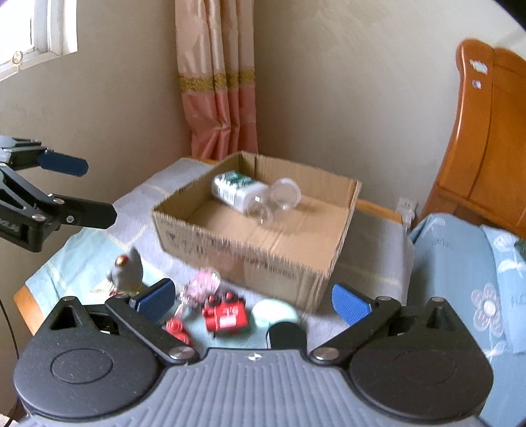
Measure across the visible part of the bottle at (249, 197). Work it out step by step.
Real span ≈ 15.1 cm
Endpoints: (212, 192), (297, 204)
Apparent span = √((297 − 212)² + (204 − 192)²) = 86 px
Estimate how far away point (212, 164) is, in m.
0.588
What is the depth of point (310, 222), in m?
0.412
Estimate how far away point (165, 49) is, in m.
0.591
